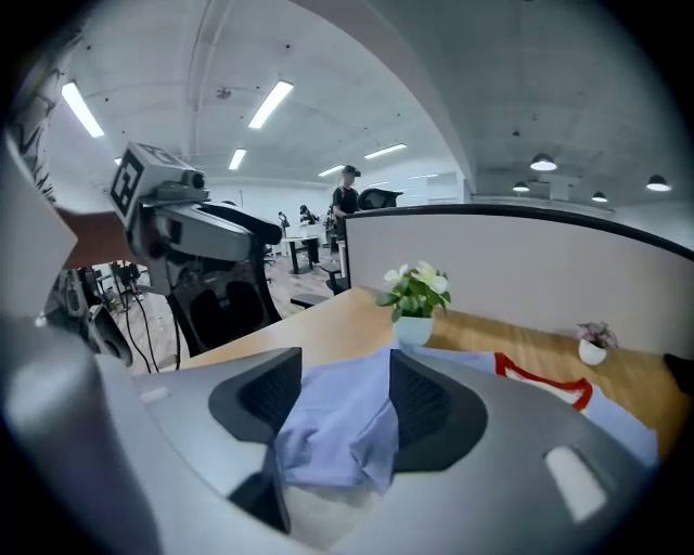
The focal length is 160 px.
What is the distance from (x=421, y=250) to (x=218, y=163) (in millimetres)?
5809

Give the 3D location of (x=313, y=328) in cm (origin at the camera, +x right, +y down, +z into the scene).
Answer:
(-7.8, 13.0, 35.6)

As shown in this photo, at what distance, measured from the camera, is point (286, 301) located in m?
2.252

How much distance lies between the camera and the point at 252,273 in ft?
2.380

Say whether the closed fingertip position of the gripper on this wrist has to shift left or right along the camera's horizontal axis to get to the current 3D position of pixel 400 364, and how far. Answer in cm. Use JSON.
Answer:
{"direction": "right", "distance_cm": 3.5}

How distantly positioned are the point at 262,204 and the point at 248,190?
618 millimetres

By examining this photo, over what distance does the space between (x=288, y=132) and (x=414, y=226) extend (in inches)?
187.60

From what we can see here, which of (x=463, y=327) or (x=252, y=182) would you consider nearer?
(x=463, y=327)

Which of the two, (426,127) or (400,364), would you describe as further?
(426,127)

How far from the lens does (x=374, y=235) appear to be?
47.6 cm

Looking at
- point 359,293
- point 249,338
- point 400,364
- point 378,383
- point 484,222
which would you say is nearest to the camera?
point 400,364

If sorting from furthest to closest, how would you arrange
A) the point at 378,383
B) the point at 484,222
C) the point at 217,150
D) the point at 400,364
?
the point at 217,150 > the point at 484,222 > the point at 378,383 > the point at 400,364

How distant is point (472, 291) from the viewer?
0.325 metres

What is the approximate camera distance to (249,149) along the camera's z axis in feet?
11.664

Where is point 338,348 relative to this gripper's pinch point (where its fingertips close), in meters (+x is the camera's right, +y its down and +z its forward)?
(-0.011, 0.092, 0.186)

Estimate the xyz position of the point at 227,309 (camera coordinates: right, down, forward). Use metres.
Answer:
(-0.534, 0.168, 0.621)

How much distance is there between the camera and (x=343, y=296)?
20.25 inches

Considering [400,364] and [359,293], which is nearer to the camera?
[400,364]

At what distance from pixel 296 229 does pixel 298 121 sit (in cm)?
259.4

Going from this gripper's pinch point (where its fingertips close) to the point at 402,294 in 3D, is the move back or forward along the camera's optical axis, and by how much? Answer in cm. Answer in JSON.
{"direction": "forward", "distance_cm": 14.3}

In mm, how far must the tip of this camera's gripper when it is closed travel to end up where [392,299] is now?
174

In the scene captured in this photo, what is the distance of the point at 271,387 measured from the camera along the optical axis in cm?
6.2

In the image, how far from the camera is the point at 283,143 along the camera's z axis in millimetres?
3745

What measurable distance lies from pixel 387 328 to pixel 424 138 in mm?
5347

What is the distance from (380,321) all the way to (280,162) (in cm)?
620.4

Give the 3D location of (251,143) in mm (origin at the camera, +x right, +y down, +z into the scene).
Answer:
(-2573, -3393, 3320)

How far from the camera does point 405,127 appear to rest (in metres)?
3.390
